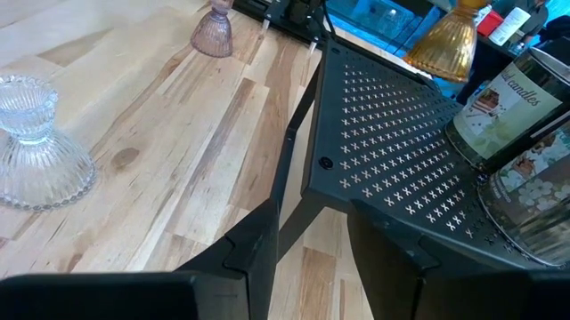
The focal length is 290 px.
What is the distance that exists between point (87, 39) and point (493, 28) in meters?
2.328

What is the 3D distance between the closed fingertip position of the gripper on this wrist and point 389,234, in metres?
0.037

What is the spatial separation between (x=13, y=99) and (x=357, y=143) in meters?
0.231

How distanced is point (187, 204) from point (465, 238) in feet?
0.760

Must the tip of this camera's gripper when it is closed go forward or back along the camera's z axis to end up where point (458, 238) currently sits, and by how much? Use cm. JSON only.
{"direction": "forward", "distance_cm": 7.6}

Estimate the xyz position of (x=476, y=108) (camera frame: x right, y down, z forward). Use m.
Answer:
(0.169, -0.048, 0.261)

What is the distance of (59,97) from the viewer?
0.975ft

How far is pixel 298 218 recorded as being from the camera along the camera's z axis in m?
0.192

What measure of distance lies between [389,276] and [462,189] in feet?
0.624

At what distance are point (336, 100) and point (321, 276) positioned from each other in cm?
17.0

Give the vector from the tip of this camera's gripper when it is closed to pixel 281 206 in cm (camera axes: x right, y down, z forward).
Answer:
(-2.0, 3.2, 20.9)

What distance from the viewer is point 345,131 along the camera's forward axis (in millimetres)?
214

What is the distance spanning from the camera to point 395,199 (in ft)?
0.614

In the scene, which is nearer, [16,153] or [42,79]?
[16,153]

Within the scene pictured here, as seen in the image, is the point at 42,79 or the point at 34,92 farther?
the point at 42,79

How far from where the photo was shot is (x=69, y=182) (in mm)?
235

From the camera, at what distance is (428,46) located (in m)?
0.264

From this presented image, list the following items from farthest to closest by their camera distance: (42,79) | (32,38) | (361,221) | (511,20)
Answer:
(511,20)
(32,38)
(42,79)
(361,221)

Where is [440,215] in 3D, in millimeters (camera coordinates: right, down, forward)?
(101, 37, 194)

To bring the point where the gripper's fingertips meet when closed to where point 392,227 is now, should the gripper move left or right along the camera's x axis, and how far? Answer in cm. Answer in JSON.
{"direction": "right", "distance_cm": 1.8}

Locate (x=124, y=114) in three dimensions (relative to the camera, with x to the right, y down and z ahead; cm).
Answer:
(-18.3, -5.1, 31.6)

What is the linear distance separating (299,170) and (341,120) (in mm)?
152

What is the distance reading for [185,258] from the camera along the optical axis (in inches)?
9.65

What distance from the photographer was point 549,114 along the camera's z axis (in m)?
0.216

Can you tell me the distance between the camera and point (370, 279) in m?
0.084

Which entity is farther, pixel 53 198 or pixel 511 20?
pixel 511 20

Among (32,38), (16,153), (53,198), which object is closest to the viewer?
(16,153)
